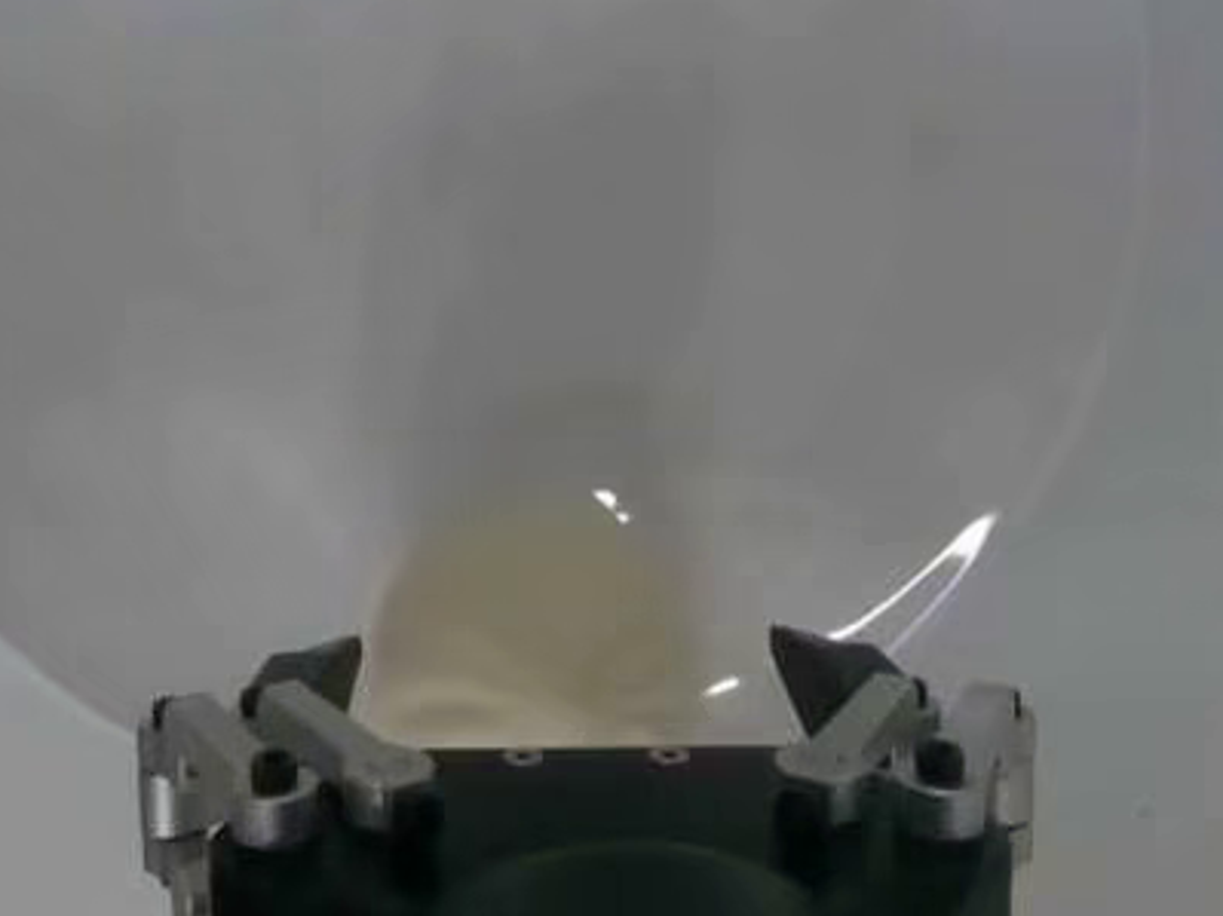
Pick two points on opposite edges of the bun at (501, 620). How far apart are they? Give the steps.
Physical span ~ 8.6 cm
Opposite edges: (369, 620), (694, 620)
Span in pixels = 694 - 369 = 325 px
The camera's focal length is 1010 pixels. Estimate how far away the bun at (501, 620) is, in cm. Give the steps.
Depth = focal length * physical span / span in pixels = 1010 * 8.6 / 325 = 26.7 cm
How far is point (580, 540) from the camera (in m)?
0.26
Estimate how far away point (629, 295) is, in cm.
25.1
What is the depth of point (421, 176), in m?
0.24
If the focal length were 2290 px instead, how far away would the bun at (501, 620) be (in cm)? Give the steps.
Depth = focal length * physical span / span in pixels = 2290 * 8.6 / 325 = 60.6 cm
